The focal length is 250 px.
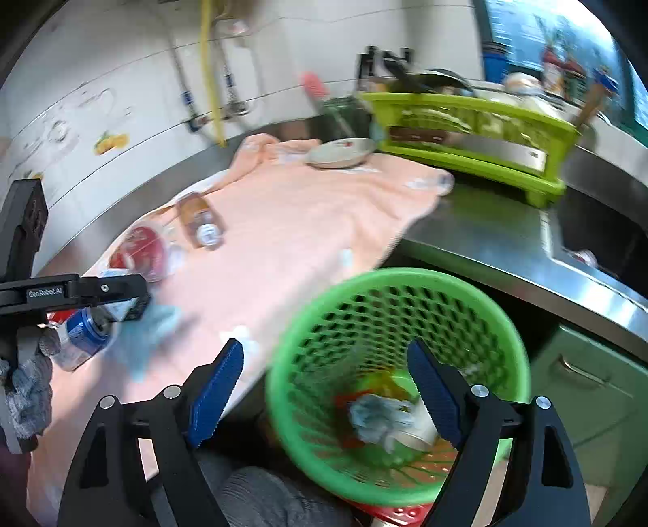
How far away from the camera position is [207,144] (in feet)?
1.976

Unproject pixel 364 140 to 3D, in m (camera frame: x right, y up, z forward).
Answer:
(0.110, 0.361, 0.591)

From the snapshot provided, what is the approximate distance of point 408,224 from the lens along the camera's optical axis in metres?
0.323

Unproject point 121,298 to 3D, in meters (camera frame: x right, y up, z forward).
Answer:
(-0.157, -0.017, 0.147)

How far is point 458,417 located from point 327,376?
11.92 inches

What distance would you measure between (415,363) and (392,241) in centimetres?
24.4

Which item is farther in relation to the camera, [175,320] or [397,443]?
[397,443]

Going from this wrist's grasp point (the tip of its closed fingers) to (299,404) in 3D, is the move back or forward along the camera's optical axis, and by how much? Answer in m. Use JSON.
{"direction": "forward", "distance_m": 0.120}

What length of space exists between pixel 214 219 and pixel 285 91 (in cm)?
53.1

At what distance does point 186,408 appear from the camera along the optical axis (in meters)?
0.064

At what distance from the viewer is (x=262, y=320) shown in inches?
10.21

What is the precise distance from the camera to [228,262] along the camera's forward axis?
13.13 inches

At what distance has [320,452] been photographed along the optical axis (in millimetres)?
199

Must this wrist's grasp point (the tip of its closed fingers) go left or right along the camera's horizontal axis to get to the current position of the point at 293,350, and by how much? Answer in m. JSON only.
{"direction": "left", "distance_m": 0.034}

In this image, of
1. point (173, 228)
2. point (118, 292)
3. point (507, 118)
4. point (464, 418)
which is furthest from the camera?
point (173, 228)

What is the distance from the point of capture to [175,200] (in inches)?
21.14

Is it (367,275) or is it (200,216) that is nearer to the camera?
(367,275)

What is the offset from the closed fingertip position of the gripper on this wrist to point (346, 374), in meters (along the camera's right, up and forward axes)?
(0.037, -0.127, 0.261)

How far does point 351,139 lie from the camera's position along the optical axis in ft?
2.031

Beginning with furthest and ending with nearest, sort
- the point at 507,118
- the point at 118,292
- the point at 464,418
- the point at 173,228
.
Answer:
the point at 173,228 > the point at 507,118 > the point at 118,292 > the point at 464,418

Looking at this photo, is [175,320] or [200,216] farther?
[200,216]

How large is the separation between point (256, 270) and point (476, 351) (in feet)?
1.004

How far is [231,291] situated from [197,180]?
0.490 metres

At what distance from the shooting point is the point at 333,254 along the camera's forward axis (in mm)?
321

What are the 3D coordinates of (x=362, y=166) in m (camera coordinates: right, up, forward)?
(0.090, 0.251, 0.530)

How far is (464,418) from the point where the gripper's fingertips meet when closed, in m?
0.082

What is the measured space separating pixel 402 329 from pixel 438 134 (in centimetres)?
34.3
